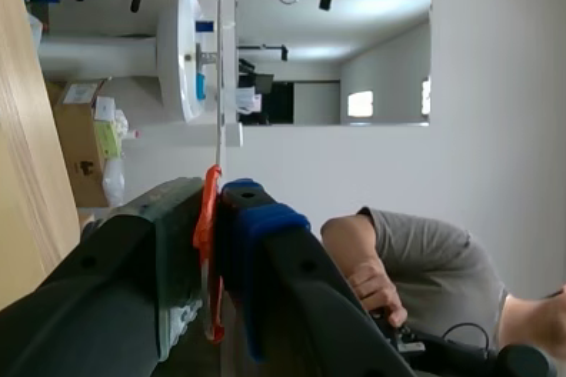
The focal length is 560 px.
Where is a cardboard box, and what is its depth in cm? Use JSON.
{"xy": [89, 140], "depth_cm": 207.1}
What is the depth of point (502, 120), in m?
2.412
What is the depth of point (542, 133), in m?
2.417
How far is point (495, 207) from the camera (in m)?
2.460
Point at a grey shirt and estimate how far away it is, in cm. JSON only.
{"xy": [448, 283], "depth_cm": 99.9}
